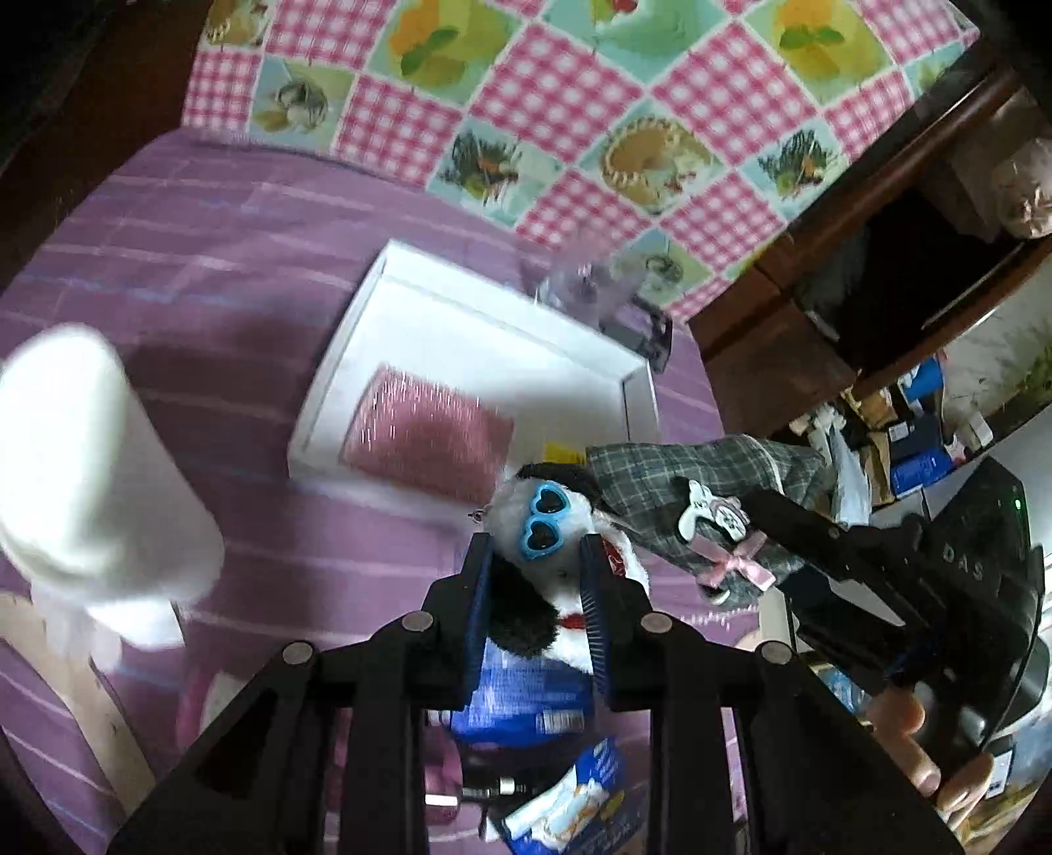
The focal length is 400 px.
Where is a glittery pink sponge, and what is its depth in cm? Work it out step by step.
Position in the image: (421, 435)
Edges: (356, 411), (504, 464)
Apparent size = √((504 − 356)² + (464 − 411)²) = 157 px
Actual size ≈ 10.3 cm
Distance from the camera = focal length × actual size ÷ apparent size = 400 × 10.3 ÷ 157 = 26.2 cm
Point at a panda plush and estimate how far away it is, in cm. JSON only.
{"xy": [538, 515], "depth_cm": 11.5}
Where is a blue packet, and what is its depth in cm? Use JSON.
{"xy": [524, 702], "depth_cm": 21.2}
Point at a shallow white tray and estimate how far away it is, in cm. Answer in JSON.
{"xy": [421, 316], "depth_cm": 31.0}
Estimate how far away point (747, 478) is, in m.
0.155
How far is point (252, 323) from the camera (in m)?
0.229
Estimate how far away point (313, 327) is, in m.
0.255
